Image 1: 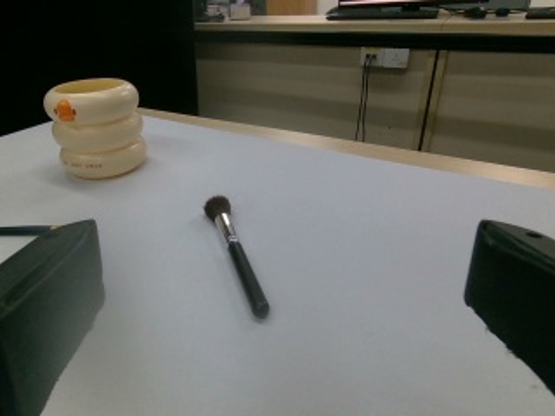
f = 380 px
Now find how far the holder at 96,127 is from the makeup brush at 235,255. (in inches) 9.1 inches.
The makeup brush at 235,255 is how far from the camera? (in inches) 11.2 inches.
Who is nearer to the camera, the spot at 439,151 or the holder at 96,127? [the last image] The holder at 96,127.
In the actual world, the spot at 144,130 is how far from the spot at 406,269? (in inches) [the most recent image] 17.9 inches.
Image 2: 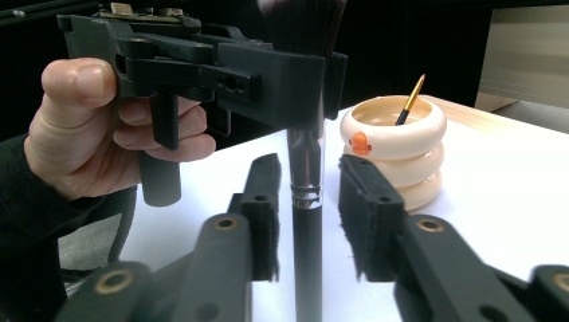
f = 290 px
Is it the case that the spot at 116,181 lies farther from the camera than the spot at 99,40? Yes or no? Yes.
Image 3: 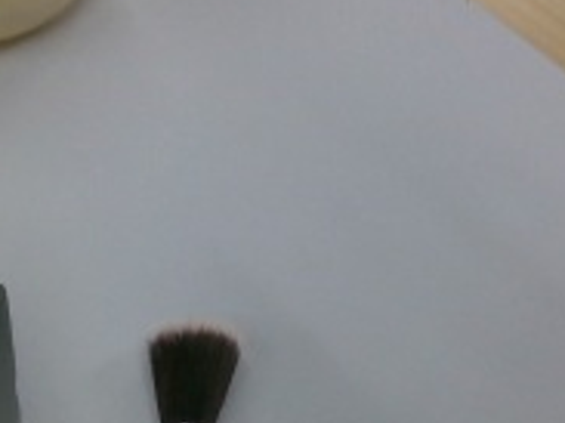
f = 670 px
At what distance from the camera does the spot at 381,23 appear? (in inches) 11.6 inches.
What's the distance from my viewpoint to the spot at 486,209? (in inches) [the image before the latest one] 11.2 inches.
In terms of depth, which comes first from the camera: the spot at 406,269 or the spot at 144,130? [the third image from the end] The spot at 406,269.
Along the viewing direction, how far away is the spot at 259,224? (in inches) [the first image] 13.5 inches.
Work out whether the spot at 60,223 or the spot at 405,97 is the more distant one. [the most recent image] The spot at 405,97.
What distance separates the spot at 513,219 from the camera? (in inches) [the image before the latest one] 10.5 inches.
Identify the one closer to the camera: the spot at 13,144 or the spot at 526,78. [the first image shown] The spot at 13,144.
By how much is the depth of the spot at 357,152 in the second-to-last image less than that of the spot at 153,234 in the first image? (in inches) 1.9 inches.
